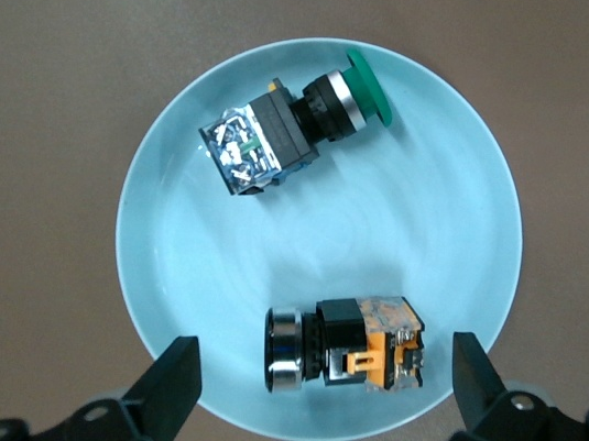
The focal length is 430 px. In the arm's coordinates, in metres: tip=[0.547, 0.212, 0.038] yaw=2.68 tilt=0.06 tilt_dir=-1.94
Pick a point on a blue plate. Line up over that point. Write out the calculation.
Blue plate: pixel (404, 209)
Where the gripper would land: (330, 333)
Error right in the picture ≈ 0.035 m
Error up in the picture ≈ 0.047 m
Picture right, in the arm's axes = (cos(yaw), sin(yaw)) = (cos(2.68), sin(2.68)) = (-0.895, 0.445)
Picture up, in the arm's axes = (-sin(yaw), cos(yaw)) = (-0.445, -0.895)
Move = error right × picture right + error up × picture up = 0.035 × (-0.895, 0.445) + 0.047 × (-0.445, -0.895) = (-0.052, -0.026) m
New position = tip + move = (0.547, 0.212) + (-0.052, -0.026) = (0.495, 0.186) m
Distance to move = √((-0.052)² + (-0.026)²) = 0.058 m
Lined up before moving (within 0.02 m)? 0.058 ≥ 0.02, so no
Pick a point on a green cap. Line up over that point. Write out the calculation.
Green cap: pixel (363, 84)
Where the gripper would land: (330, 333)
Error right in the picture ≈ 0.016 m
Error up in the picture ≈ 0.105 m
Picture right, in the arm's axes = (cos(yaw), sin(yaw)) = (cos(2.68), sin(2.68)) = (-0.895, 0.445)
Picture up, in the arm's axes = (-sin(yaw), cos(yaw)) = (-0.445, -0.895)
Move = error right × picture right + error up × picture up = 0.016 × (-0.895, 0.445) + 0.105 × (-0.445, -0.895) = (-0.061, -0.087) m
New position = tip + move = (0.547, 0.212) + (-0.061, -0.087) = (0.486, 0.125) m
Distance to move = √((-0.061)² + (-0.087)²) = 0.106 m
Lined up before moving (within 0.02 m)? 0.106 ≥ 0.02, so no
